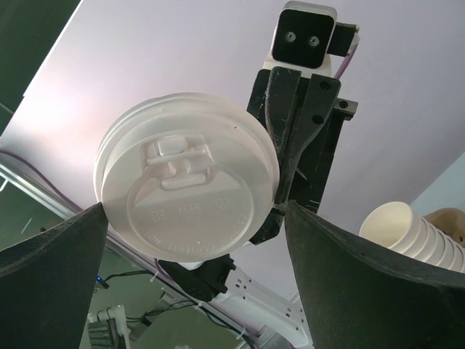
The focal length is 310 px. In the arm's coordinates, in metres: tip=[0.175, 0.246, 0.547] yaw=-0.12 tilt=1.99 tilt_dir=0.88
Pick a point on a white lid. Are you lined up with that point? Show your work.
White lid: at (186, 174)
Spot straight below the gripper: (222, 231)
Error right in the picture ≈ 0.014 m, after correcting for the viewing angle (in raw pixels, the point is left of the landing spot)
Error up in the picture ≈ -0.014 m, after correcting for the viewing angle (in raw pixels, the point is above the landing spot)
Picture right, in the arm's axes = (cos(yaw), sin(yaw)) = (cos(-0.12), sin(-0.12)) = (0.993, -0.120)
Picture up, in the arm's axes = (-sin(yaw), cos(yaw)) = (0.120, 0.993)
Move = error right · picture right + error up · picture up = 0.014 · (0.993, -0.120) + (-0.014) · (0.120, 0.993) = (0.012, -0.016) m
Goal = tip + move = (0.175, 0.246) + (0.012, -0.016) = (0.187, 0.230) m
Distance to move = √(0.012² + (-0.016)²) = 0.02000 m
Lined up (within 0.02 m)? 0.02000 ≥ 0.02, so no
